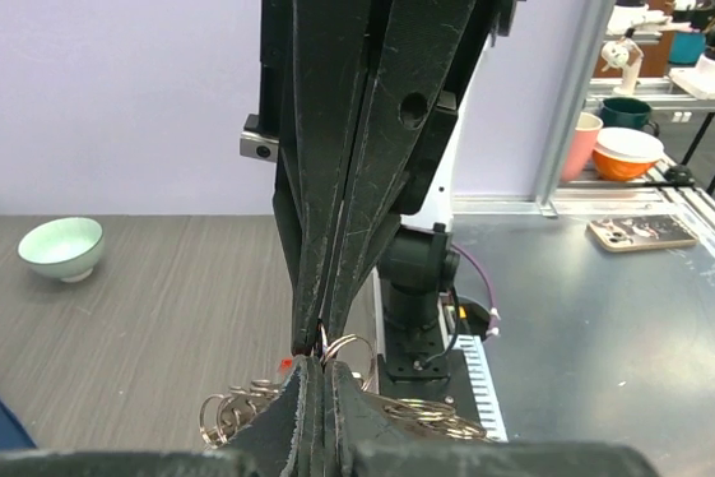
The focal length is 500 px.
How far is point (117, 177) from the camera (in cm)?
82.2
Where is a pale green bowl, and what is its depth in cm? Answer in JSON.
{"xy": [61, 246], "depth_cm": 71.0}
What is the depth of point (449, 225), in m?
0.528
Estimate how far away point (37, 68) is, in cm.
71.3
